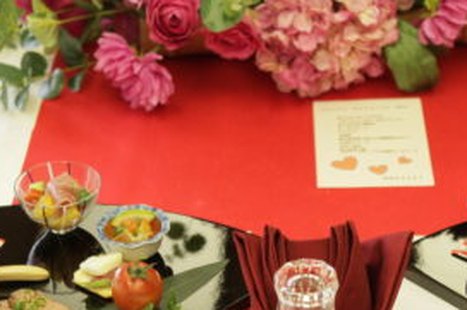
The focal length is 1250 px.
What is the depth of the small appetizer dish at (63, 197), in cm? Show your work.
Edges: (14, 189), (100, 189)
Real size ≈ 8.8 cm
Size in pixels = 100 - 14 = 86 px
Distance = focal length · real size / size in pixels = 1250 · 8.8 / 86 = 127.9 cm
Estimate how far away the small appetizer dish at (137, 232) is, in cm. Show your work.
Edges: (97, 232), (166, 232)
Real size ≈ 6.9 cm
Size in pixels = 166 - 97 = 69 px
Distance = focal length · real size / size in pixels = 1250 · 6.9 / 69 = 125.0 cm
